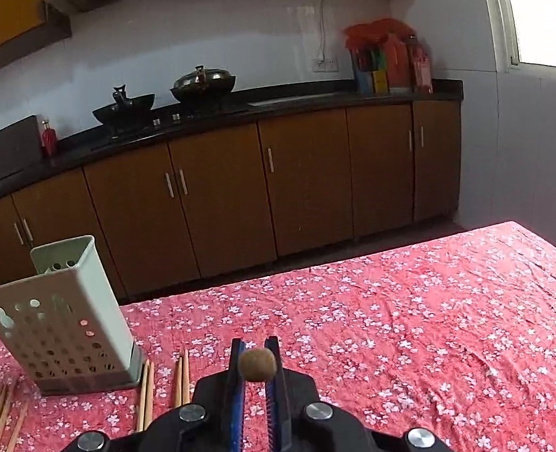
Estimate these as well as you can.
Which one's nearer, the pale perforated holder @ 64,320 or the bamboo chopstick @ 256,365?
The bamboo chopstick.
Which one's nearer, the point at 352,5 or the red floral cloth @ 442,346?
The red floral cloth @ 442,346.
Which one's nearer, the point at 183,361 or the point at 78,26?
The point at 183,361.
